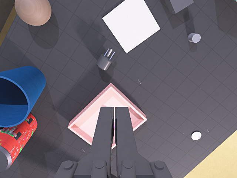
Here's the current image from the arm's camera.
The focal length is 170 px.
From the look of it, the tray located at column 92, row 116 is 40.5 centimetres from the camera.
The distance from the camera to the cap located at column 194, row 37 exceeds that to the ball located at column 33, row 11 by 6.2 centimetres.
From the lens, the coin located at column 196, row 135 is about 44.3 centimetres away.
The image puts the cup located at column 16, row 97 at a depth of 34.5 centimetres.
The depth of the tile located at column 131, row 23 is 33.6 centimetres.
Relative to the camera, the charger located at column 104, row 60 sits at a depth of 32.7 centimetres.
